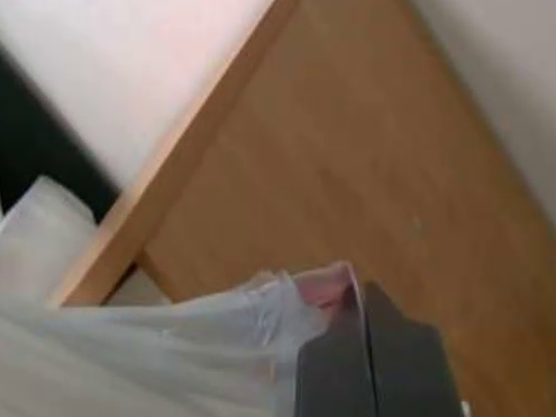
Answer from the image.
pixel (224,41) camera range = 593 millimetres
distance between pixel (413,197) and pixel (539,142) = 177 millimetres
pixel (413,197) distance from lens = 393 millimetres
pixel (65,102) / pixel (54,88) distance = 19 millimetres
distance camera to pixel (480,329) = 397 millimetres
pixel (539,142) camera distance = 487 millimetres
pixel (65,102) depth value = 754 millimetres
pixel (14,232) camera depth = 700 millimetres
